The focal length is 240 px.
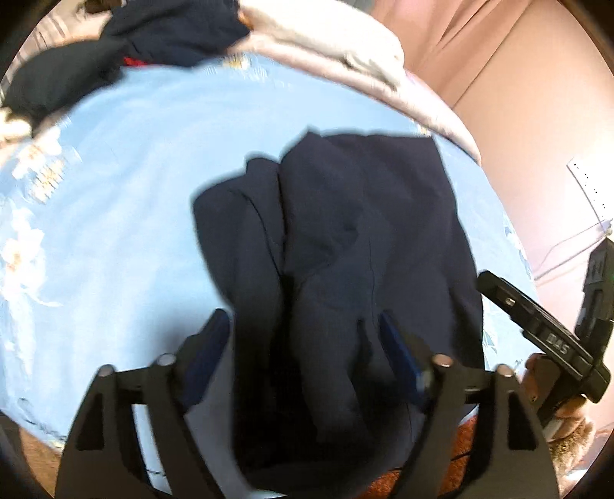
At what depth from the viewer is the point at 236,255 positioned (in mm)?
179

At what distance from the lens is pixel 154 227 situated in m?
0.183

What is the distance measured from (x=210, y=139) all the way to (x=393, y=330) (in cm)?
29.8

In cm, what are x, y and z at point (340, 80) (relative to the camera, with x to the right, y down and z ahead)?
(9.5, -48.5, 53.5)

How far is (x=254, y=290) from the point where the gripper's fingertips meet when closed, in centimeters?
5.2

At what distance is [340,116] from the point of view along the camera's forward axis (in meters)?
0.431

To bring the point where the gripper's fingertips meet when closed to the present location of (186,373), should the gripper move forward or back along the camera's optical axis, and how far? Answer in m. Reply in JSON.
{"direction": "back", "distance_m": 0.071}

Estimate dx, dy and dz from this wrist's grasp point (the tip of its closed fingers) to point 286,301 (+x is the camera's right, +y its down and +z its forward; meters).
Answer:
(-0.014, 0.000, 0.032)

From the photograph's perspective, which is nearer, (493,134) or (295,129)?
(295,129)

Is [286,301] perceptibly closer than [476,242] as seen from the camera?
Yes

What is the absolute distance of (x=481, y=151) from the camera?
1.026 m

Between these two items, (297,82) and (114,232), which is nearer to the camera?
(114,232)

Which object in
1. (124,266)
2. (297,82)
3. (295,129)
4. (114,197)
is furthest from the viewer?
(297,82)

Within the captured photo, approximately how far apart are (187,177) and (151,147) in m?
0.078

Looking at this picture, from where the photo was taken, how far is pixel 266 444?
119 mm

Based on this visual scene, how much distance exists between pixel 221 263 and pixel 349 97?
559 millimetres

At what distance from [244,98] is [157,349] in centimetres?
40.1

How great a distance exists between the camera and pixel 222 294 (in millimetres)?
175

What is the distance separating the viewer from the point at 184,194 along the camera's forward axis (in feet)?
0.695

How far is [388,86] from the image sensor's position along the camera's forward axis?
1.862ft

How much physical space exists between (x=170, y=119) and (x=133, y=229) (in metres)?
0.192

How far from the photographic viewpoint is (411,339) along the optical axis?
81 mm

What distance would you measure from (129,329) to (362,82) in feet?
2.467

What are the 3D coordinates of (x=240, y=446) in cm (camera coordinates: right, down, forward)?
(-4.6, 13.4, 11.5)

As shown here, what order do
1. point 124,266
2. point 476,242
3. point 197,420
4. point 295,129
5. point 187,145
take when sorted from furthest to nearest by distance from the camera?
point 476,242
point 295,129
point 187,145
point 124,266
point 197,420

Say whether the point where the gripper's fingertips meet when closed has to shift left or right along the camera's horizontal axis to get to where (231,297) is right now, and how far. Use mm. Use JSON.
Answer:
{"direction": "left", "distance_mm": 57}

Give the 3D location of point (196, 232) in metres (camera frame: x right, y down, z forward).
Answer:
(-0.097, -0.016, 0.190)
